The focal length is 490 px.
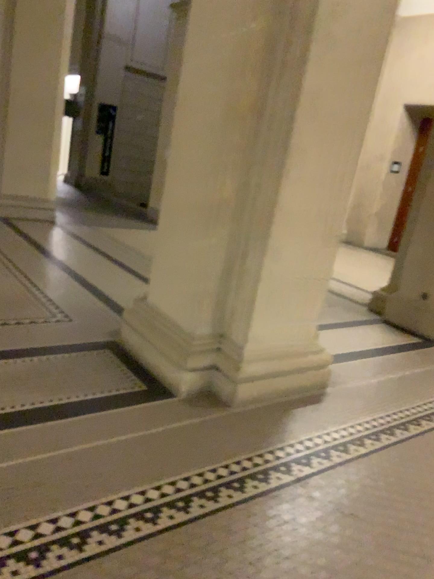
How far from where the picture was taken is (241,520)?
64.3 inches

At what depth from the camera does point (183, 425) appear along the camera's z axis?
2.15 meters

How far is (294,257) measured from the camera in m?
2.48

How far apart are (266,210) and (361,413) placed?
119 cm

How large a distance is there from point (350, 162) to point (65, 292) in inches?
88.8

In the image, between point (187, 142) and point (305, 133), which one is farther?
point (187, 142)

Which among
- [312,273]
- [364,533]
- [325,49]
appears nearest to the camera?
[364,533]

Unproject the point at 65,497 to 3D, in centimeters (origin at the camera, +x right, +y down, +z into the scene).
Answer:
(-49, 70, 159)

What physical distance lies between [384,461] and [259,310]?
0.89 metres

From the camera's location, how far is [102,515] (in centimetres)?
154

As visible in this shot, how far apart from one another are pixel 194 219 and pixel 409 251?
264 cm

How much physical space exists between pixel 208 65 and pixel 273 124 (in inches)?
17.2

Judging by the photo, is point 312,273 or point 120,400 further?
point 312,273

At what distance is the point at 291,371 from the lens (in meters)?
2.62

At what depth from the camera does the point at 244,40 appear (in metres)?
2.17

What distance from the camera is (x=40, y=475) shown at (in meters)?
1.67

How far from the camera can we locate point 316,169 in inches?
94.0

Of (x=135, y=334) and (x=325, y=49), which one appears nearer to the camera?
(x=325, y=49)

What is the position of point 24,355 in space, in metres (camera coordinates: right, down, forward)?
(-0.98, 0.37, 2.49)

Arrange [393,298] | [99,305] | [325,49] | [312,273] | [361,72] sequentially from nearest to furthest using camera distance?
[325,49] → [361,72] → [312,273] → [99,305] → [393,298]

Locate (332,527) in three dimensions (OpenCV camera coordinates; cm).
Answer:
(40, 85, 169)

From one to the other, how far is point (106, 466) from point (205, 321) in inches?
36.3

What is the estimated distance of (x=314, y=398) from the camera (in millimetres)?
2645
